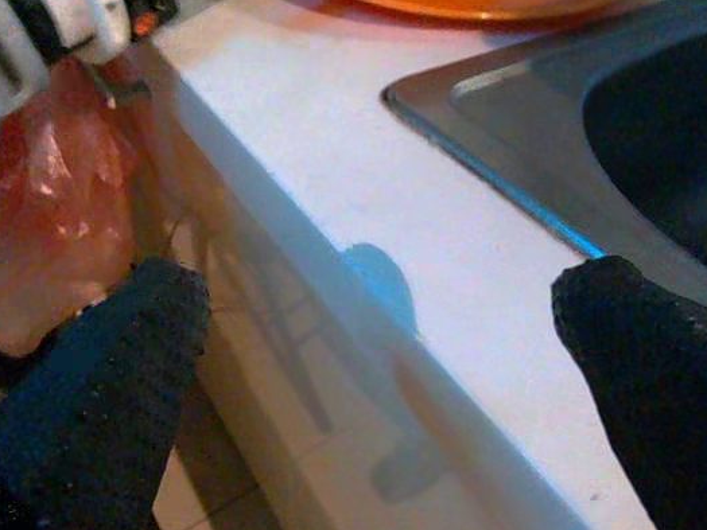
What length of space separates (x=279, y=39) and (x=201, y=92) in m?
0.060

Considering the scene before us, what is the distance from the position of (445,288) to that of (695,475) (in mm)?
104

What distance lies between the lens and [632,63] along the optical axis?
0.280 metres

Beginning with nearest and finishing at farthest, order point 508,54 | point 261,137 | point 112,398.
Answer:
point 112,398, point 261,137, point 508,54

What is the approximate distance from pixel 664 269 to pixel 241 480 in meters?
0.807

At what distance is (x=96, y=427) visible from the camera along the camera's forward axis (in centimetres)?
6.5

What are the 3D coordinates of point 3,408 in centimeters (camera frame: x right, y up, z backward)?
(-4.2, -1.7, -6.5)

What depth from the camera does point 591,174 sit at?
0.206 m

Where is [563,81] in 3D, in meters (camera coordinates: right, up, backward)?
(0.101, 0.089, -0.255)

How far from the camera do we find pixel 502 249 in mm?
181

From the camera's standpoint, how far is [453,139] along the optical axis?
218 millimetres

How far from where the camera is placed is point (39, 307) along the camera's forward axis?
450 mm

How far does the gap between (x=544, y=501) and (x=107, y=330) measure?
0.359 ft

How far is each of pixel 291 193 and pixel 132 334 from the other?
13.2 centimetres

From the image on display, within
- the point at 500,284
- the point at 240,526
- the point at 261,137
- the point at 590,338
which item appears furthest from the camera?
the point at 240,526

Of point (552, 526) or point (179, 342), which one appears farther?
point (552, 526)

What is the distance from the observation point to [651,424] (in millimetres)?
77

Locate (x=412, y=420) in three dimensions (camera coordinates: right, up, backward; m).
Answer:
(0.019, -0.052, -0.183)

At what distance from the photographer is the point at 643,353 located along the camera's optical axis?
7.8cm

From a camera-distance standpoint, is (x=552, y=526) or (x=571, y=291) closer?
(x=571, y=291)

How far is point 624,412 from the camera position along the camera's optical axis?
0.271 feet

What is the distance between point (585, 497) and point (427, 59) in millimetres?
211

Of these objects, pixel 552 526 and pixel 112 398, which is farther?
pixel 552 526
